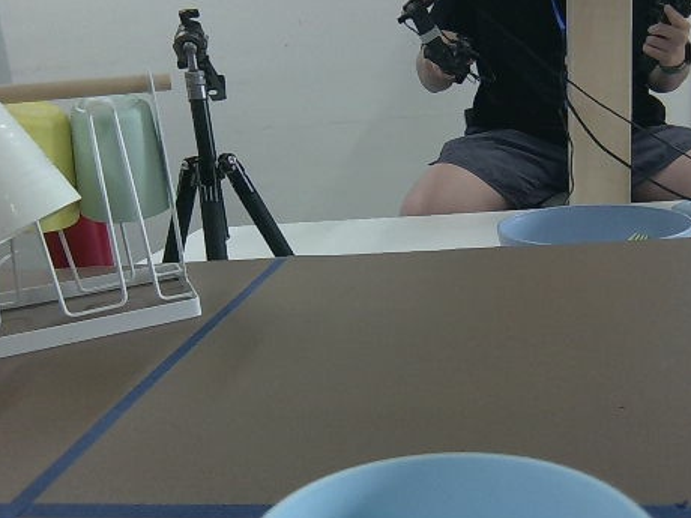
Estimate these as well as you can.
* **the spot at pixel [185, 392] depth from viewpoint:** 0.394 m
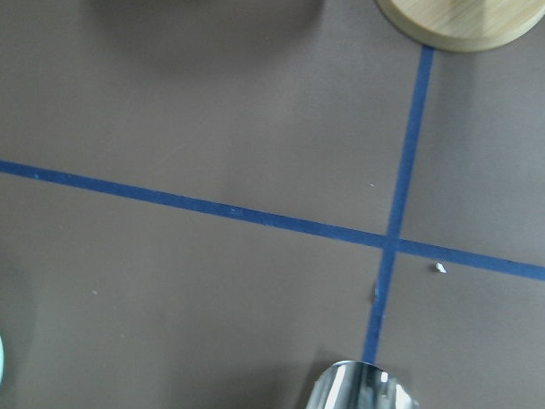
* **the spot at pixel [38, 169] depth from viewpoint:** 0.335 m
